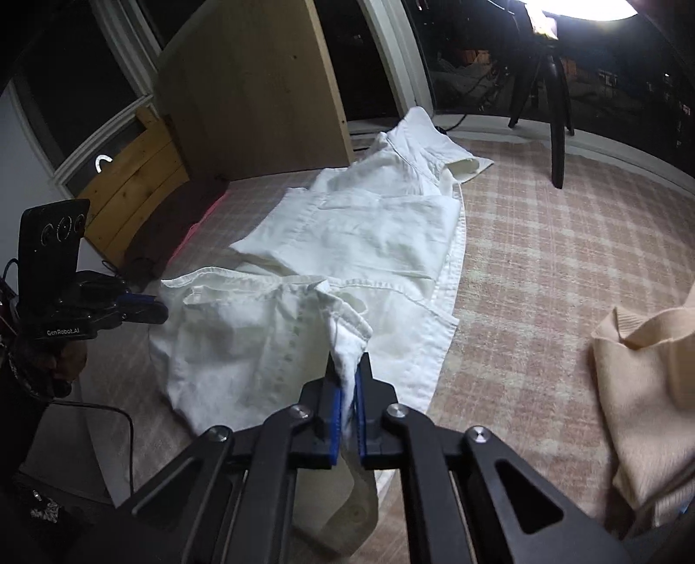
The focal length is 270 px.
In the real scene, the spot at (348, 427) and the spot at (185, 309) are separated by 5.7 in, point to point.
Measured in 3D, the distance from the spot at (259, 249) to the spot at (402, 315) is 5.8 in.
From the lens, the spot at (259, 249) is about 9.4 in away.
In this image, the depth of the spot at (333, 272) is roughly 8.1 in.
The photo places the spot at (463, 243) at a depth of 8.7 in.
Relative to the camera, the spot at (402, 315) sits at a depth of 6.6 in.
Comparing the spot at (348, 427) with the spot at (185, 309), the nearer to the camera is the spot at (348, 427).
